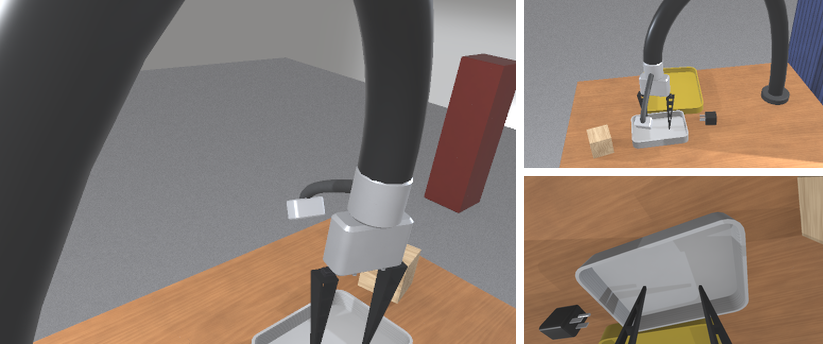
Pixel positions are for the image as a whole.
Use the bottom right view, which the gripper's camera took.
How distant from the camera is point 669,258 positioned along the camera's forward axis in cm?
13.7

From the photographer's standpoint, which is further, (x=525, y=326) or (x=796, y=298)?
(x=525, y=326)

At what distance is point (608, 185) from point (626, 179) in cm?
1.6

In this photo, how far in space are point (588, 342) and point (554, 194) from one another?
260 millimetres

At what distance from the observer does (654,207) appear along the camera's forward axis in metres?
0.112

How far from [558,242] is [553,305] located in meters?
0.112

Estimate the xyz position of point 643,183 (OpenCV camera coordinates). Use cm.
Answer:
(-2.4, -6.2, 10.2)

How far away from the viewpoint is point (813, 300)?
0.586ft

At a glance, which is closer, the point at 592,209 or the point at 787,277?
the point at 592,209

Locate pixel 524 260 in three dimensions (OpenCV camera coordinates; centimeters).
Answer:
(-16.6, 0.0, 14.1)

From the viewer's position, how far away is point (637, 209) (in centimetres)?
11.3

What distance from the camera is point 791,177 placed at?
10.0 centimetres

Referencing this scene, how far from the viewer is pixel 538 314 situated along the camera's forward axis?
193 mm

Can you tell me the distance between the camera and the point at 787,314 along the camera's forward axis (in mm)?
196

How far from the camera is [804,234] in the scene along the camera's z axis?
123 millimetres

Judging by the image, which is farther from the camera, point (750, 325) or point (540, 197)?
point (750, 325)

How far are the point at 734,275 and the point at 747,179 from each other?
98 millimetres
